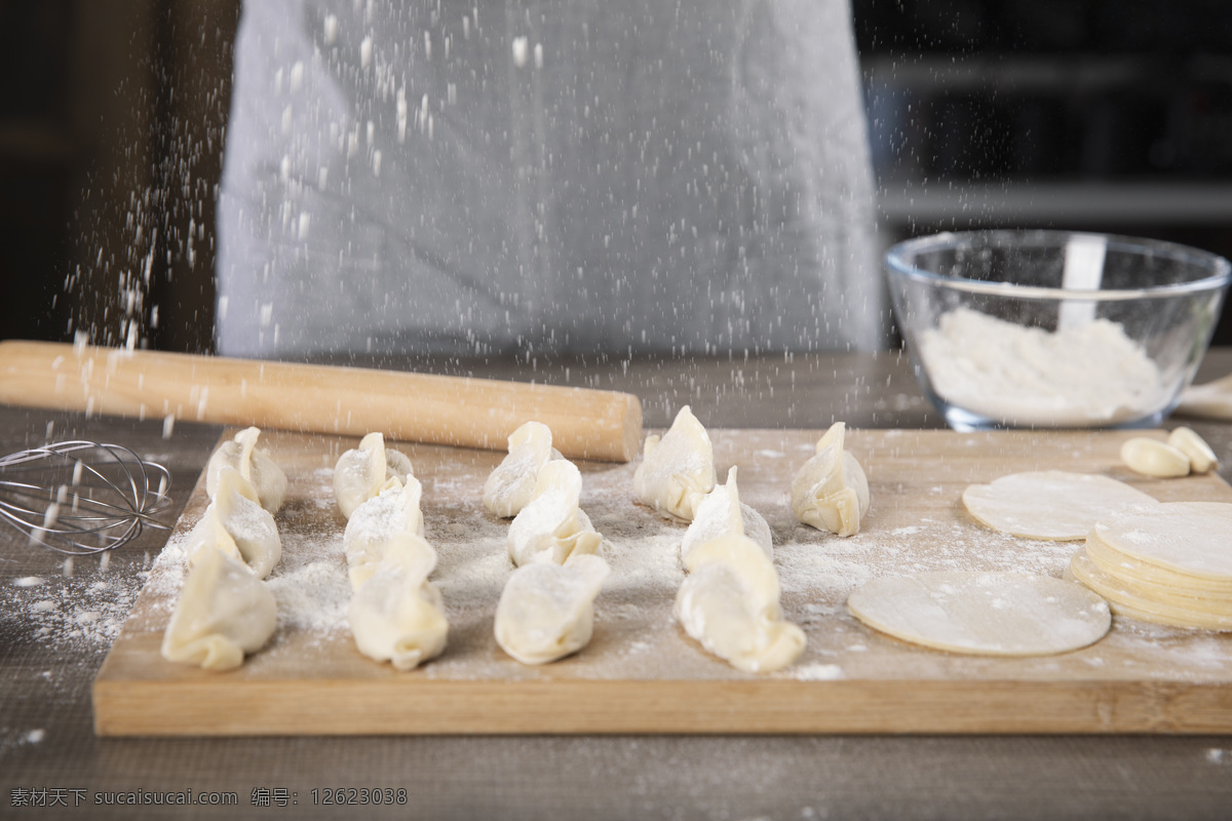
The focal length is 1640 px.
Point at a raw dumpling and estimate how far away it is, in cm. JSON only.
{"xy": [737, 606], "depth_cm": 57.0}
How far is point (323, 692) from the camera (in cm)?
54.1
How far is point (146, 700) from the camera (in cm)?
53.8
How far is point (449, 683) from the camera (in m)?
0.54
